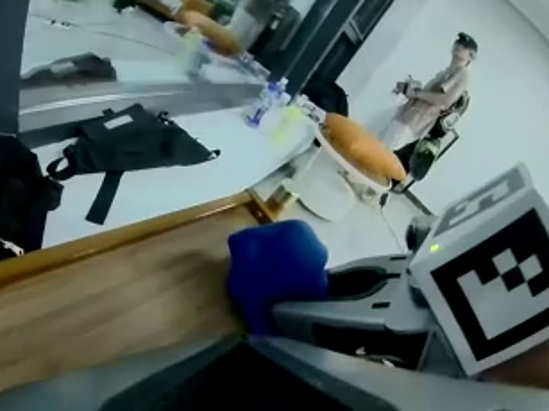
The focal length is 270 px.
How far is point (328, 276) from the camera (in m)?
0.213
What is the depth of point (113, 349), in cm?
14.8
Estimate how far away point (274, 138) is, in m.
1.212
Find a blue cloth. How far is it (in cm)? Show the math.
Pixel: (276, 260)
Endpoints: (228, 277), (326, 277)
Apparent size = 326 − 228 = 98 px
Physical size ≈ 7.5 cm
Depth = focal length × physical size / apparent size = 270 × 7.5 / 98 = 20.7 cm
